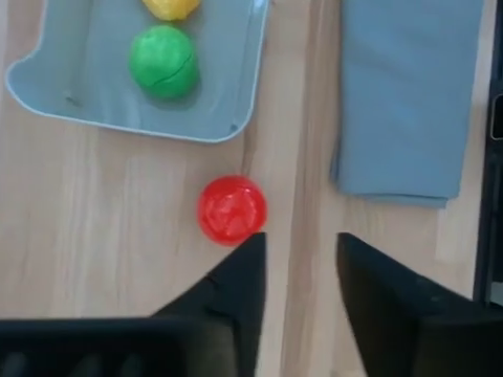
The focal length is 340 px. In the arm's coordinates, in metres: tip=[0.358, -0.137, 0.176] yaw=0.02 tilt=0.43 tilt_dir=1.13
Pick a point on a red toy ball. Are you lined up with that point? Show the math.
Red toy ball: at (232, 208)
Where the gripper would land: (250, 224)
Gap right in the image ≈ -0.013 m
Gap up in the image ≈ 0.011 m
Image right, in the arm's axes = (cos(yaw), sin(yaw)) = (cos(0.02), sin(0.02)) = (1.000, 0.020)
Image up, in the arm's axes = (-sin(yaw), cos(yaw)) = (-0.020, 1.000)
Move = gap right × image right + gap up × image up = -0.013 × (1.000, 0.020) + 0.011 × (-0.020, 1.000) = (-0.013, 0.011) m
Target = tip + move = (0.358, -0.137) + (-0.013, 0.011) = (0.345, -0.126) m
Length of the move = √((-0.013)² + 0.011²) = 0.017 m
Lined up (within 0.02 m)? 0.017 < 0.02, so yes
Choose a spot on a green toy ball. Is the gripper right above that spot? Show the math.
Green toy ball: at (163, 62)
Where the gripper would land: (250, 224)
Gap right in the image ≈ -0.060 m
Gap up in the image ≈ 0.112 m
Image right, in the arm's axes = (cos(yaw), sin(yaw)) = (cos(0.02), sin(0.02)) = (1.000, 0.020)
Image up, in the arm's axes = (-sin(yaw), cos(yaw)) = (-0.020, 1.000)
Move = gap right × image right + gap up × image up = -0.060 × (1.000, 0.020) + 0.112 × (-0.020, 1.000) = (-0.062, 0.111) m
Target = tip + move = (0.358, -0.137) + (-0.062, 0.111) = (0.296, -0.026) m
Length of the move = √((-0.062)² + 0.111²) = 0.127 m
Lined up (within 0.02 m)? 0.127 ≥ 0.02, so no
